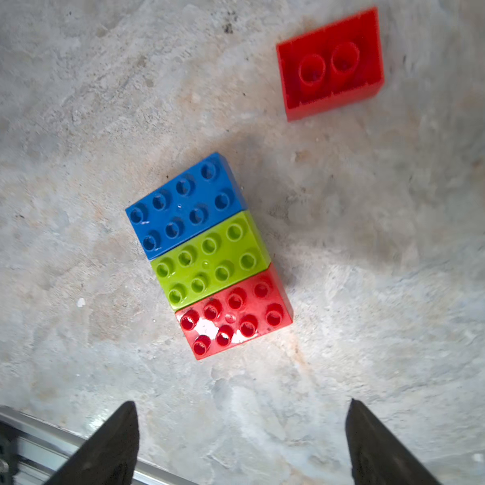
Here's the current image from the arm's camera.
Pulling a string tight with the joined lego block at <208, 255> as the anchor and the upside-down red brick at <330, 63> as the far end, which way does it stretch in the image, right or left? right
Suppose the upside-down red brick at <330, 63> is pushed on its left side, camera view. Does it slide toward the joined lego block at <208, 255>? no
